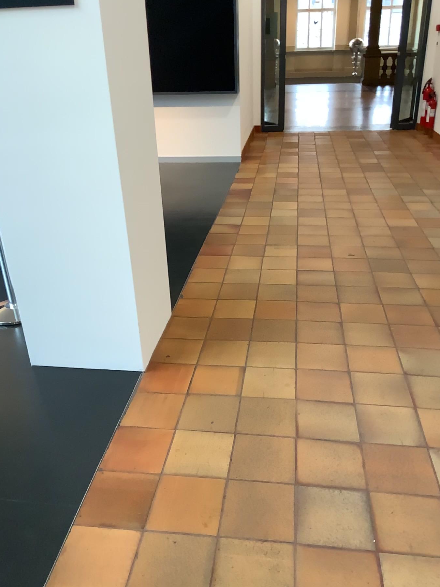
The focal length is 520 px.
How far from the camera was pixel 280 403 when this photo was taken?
7.55 ft

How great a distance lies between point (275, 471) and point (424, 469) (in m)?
0.55

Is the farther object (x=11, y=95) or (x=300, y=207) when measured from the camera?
(x=300, y=207)

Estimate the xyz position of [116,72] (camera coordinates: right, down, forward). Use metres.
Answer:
(-0.40, -0.85, 2.01)

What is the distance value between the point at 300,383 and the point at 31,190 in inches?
58.0

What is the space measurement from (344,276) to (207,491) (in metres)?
2.06

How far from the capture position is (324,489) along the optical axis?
6.08ft

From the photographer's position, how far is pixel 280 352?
2690 millimetres

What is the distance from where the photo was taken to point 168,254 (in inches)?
153

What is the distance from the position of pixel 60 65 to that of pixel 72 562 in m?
1.75

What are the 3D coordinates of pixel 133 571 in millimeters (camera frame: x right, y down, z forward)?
(-264, 851, 1590)

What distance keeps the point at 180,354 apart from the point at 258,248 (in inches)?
60.9

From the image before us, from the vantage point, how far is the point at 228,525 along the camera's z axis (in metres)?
1.72

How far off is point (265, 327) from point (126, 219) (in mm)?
1084

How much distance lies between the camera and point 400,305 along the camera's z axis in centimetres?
312

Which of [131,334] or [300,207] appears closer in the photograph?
[131,334]

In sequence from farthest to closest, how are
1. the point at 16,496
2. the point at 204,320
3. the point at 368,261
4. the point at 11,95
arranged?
the point at 368,261 > the point at 204,320 > the point at 11,95 > the point at 16,496

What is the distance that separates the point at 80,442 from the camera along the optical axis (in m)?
2.12

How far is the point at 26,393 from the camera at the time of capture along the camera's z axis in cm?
243

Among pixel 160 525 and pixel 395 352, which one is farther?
pixel 395 352

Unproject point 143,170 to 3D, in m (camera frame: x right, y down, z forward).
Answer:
(-0.37, -0.59, 2.50)

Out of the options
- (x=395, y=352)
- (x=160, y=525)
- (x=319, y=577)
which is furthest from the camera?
(x=395, y=352)

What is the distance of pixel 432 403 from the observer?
2249mm
